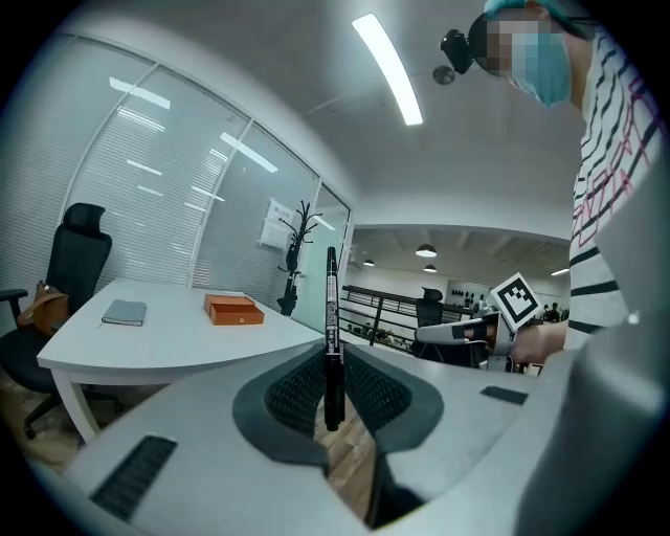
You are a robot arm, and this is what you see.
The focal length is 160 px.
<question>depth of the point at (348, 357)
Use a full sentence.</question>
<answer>The camera's distance to the point at (348, 357) comes out to 9.7 cm.</answer>
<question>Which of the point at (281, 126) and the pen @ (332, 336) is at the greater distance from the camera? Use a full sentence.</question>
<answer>From the camera's viewpoint, the farther of the point at (281, 126) and the pen @ (332, 336) is the point at (281, 126).</answer>
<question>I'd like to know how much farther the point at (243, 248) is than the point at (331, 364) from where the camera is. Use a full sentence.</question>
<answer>The depth offset of the point at (243, 248) relative to the point at (331, 364) is 124.9 cm.</answer>
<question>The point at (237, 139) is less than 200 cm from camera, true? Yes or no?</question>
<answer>yes</answer>
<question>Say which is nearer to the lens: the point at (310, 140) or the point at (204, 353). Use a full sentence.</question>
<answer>The point at (310, 140) and the point at (204, 353) differ in depth, and the closer of them is the point at (204, 353).</answer>
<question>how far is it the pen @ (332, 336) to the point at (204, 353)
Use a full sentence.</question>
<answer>Going straight from the pen @ (332, 336) to the point at (204, 353) covers 50.9 cm.</answer>
